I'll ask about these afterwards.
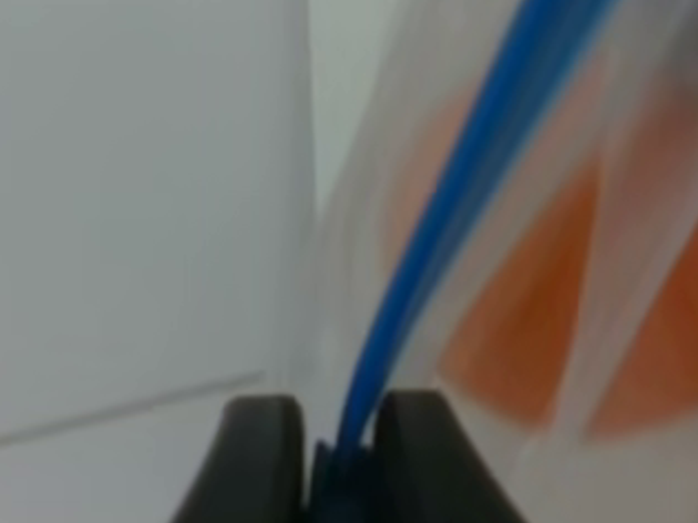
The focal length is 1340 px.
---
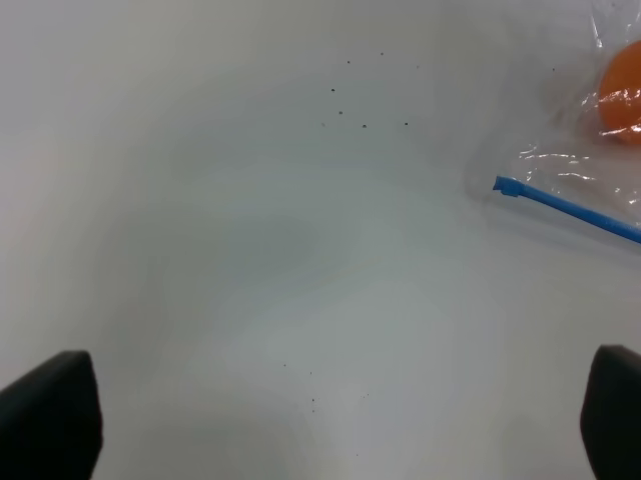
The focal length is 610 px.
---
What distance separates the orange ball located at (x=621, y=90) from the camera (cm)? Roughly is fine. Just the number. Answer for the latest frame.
49
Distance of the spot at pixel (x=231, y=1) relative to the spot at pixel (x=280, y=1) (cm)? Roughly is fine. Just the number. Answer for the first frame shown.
2
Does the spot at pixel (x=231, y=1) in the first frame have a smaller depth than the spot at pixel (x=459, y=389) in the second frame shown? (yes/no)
No
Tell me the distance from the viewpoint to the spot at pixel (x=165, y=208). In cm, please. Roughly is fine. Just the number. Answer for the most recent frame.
44
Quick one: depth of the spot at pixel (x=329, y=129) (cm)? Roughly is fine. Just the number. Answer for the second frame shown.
47
